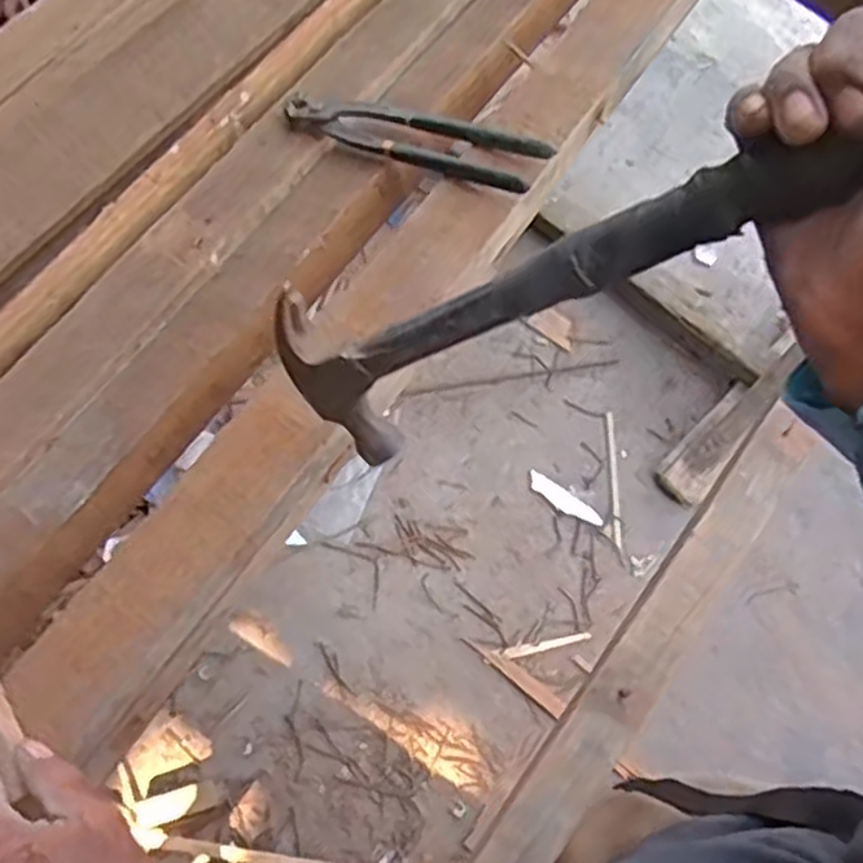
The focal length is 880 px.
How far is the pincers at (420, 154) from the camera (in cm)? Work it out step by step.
Edge pixels: (291, 95), (548, 160)
Real size ≈ 20.2 cm
Size in the image = √((548 − 291)² + (160 − 95)²) = 265 px
Distance from the camera = focal length × real size ÷ size in the image = 880 × 20.2 ÷ 265 = 67.1 cm
